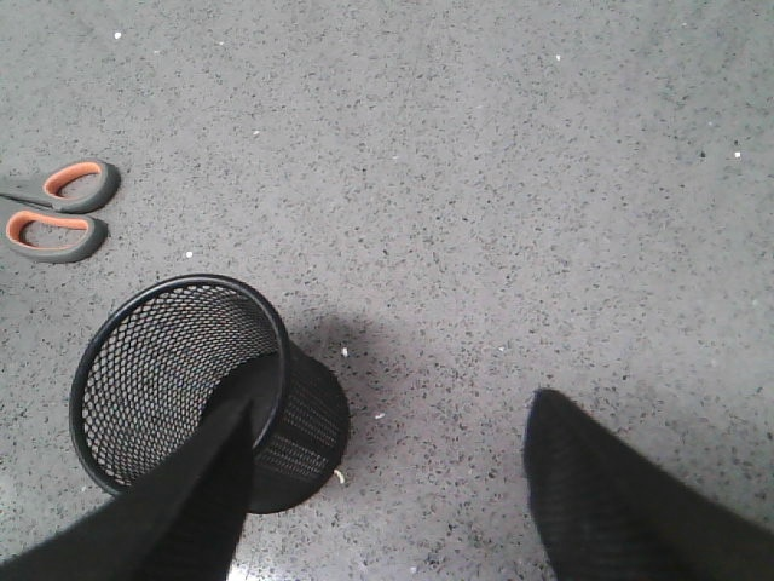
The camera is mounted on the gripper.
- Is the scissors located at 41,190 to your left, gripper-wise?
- yes
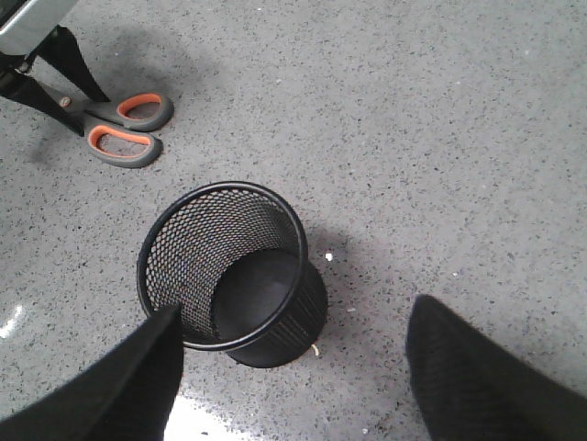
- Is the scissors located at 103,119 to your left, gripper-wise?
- yes
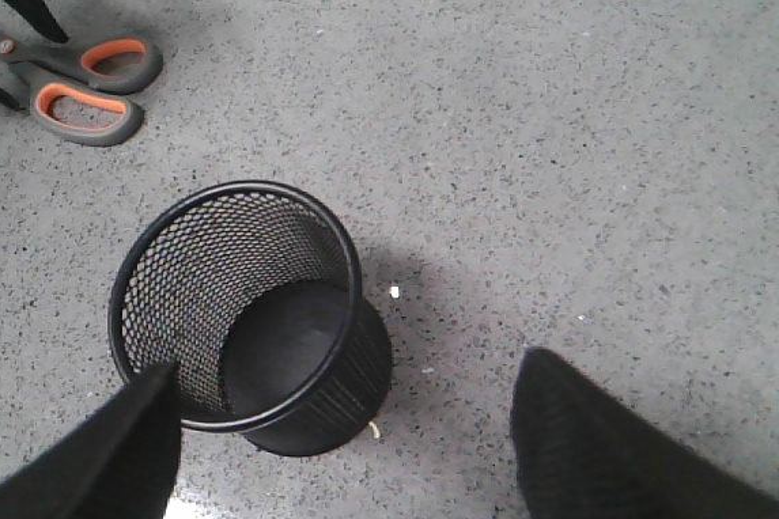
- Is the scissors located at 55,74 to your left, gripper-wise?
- yes
